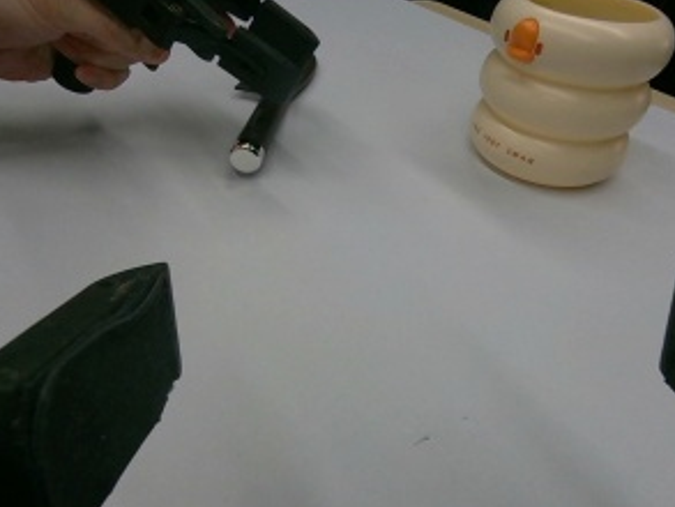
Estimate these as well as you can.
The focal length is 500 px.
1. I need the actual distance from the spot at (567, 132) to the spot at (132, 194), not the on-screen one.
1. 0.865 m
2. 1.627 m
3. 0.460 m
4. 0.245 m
4.
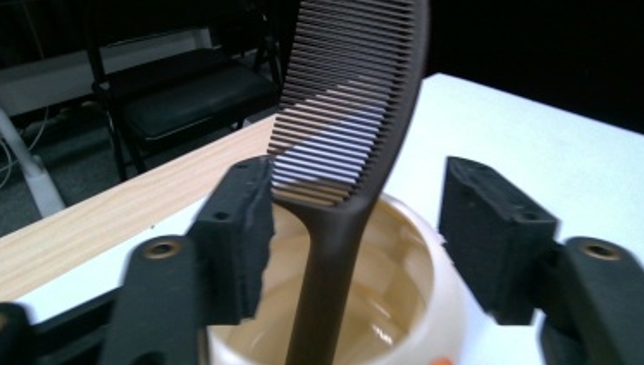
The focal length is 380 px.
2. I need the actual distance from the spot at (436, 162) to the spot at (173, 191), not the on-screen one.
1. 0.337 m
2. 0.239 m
2.
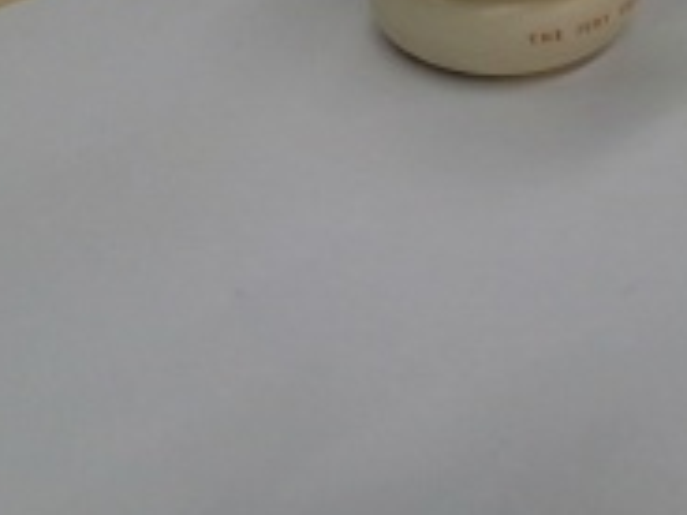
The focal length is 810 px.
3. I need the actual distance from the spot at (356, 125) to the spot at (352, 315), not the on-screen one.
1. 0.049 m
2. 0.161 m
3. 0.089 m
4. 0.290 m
3.
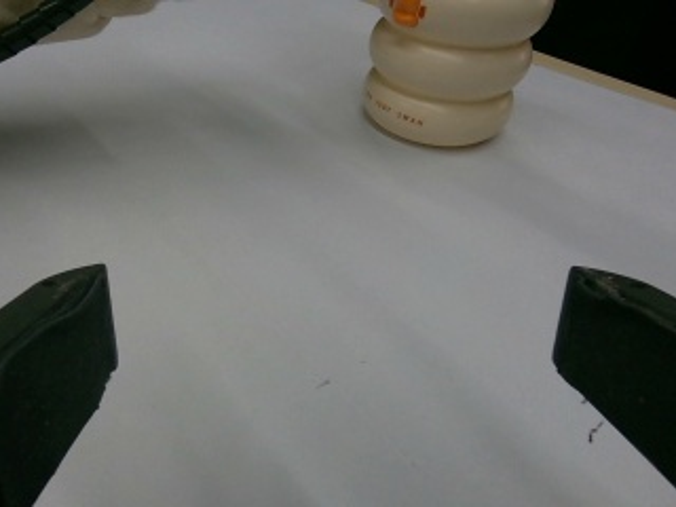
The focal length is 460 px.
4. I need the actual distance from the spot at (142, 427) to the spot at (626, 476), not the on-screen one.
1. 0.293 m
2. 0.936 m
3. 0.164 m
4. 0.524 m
3.
